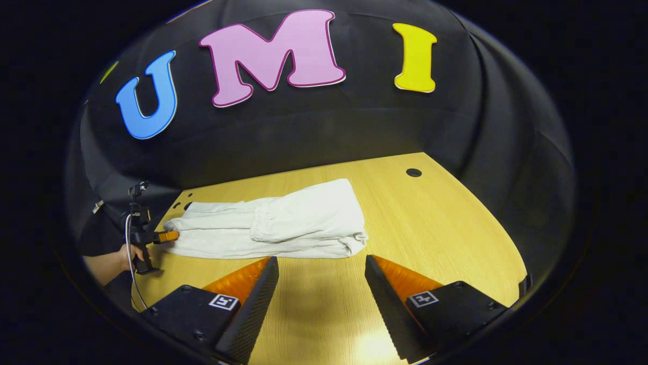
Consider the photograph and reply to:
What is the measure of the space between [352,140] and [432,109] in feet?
1.152

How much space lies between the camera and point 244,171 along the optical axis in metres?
0.607

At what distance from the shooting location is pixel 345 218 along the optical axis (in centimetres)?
40.1

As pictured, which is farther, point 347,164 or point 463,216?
point 347,164

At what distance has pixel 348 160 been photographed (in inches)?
25.78

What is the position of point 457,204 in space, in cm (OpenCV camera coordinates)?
(39.7, 7.2, 39.2)

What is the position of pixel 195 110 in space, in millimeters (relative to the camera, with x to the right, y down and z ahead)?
(-379, -245, 362)

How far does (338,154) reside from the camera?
2.038 feet

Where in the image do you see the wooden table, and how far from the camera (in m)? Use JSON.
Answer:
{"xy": [430, 240], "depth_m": 0.326}

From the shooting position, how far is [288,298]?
262 mm

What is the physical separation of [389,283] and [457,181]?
1.916 ft

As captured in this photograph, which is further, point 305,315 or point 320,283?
point 320,283

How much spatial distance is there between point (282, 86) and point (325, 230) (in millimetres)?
433

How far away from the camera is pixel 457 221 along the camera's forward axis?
346mm

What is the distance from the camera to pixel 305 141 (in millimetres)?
553

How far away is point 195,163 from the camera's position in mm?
530

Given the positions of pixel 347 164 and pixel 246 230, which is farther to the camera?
pixel 347 164

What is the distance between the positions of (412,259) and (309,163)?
0.491 m
